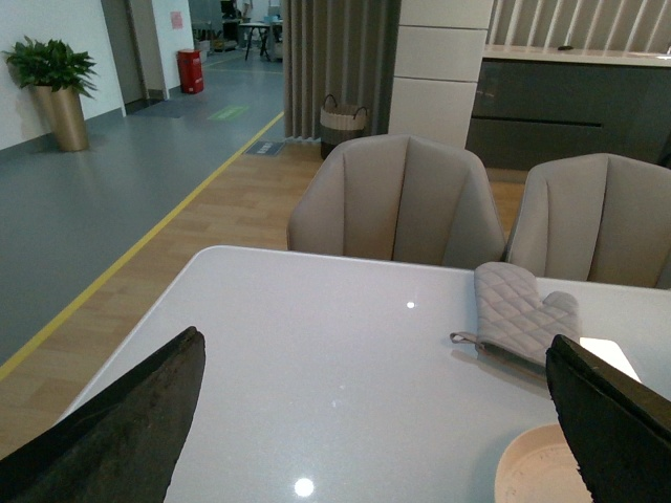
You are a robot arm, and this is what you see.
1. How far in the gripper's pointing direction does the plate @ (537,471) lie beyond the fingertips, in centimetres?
17.9
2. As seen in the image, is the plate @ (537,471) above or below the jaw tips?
below
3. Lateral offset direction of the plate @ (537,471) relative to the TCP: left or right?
right
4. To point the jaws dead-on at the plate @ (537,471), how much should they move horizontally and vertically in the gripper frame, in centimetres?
right 19.8 / down 33.1
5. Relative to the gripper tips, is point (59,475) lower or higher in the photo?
lower
